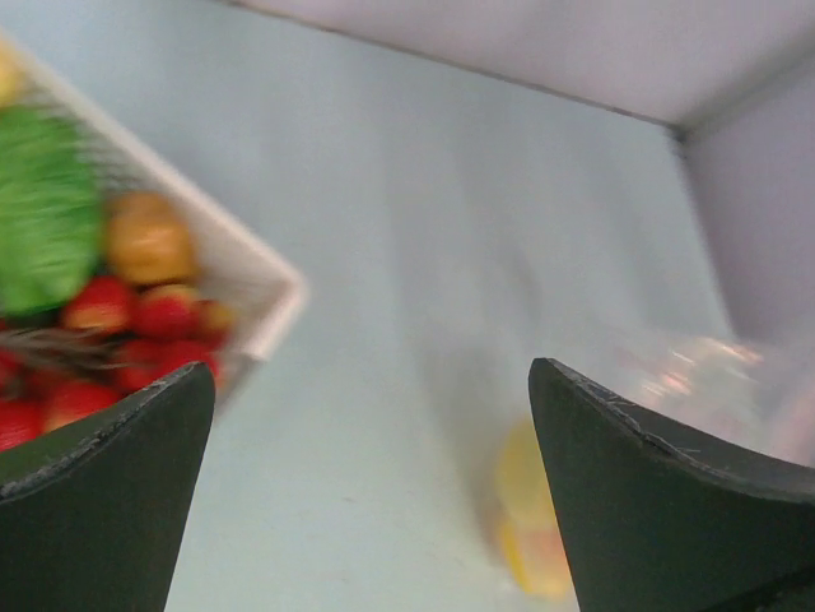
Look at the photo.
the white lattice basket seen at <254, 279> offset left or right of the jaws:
left: 85 mm
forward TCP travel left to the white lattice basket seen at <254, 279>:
184 mm
